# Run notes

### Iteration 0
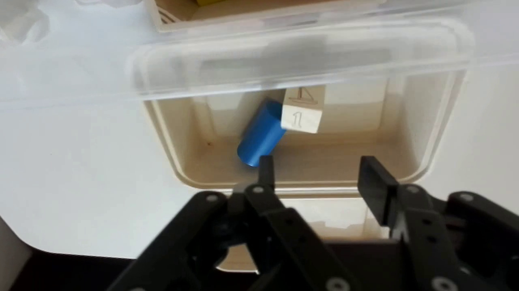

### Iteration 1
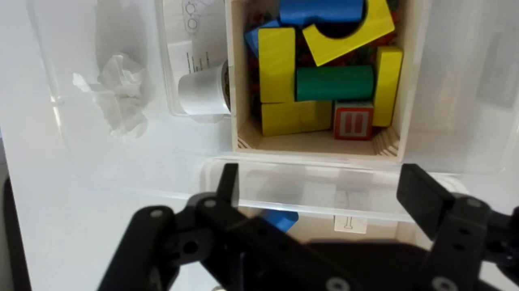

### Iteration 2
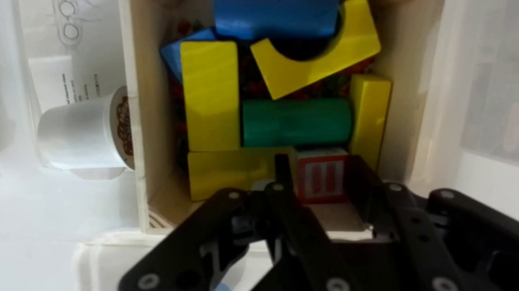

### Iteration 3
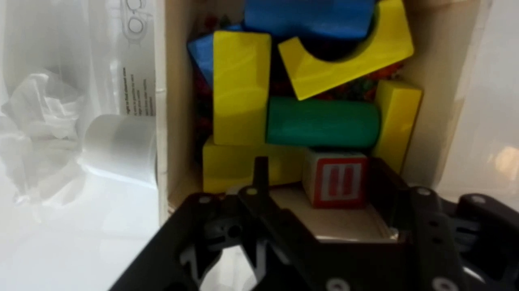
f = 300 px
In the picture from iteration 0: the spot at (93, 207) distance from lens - 40.8 centimeters
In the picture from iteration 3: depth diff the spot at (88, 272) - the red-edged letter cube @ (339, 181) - 8.6 centimeters
